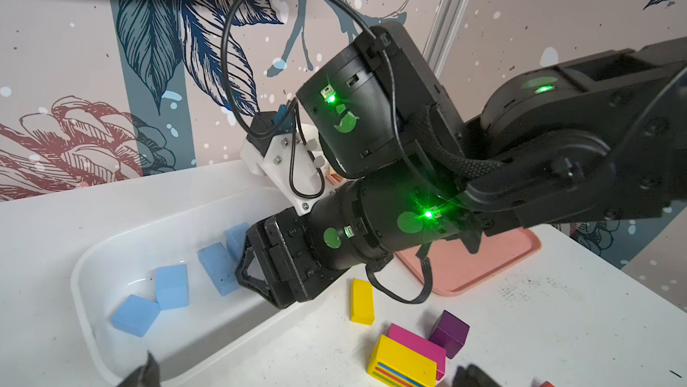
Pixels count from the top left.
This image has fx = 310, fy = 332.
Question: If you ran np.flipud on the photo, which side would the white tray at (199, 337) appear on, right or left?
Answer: Left.

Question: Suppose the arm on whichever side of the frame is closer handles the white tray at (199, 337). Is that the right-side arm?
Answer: No.

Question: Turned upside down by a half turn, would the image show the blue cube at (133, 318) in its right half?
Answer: Yes.

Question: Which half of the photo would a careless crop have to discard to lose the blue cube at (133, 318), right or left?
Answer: Left.

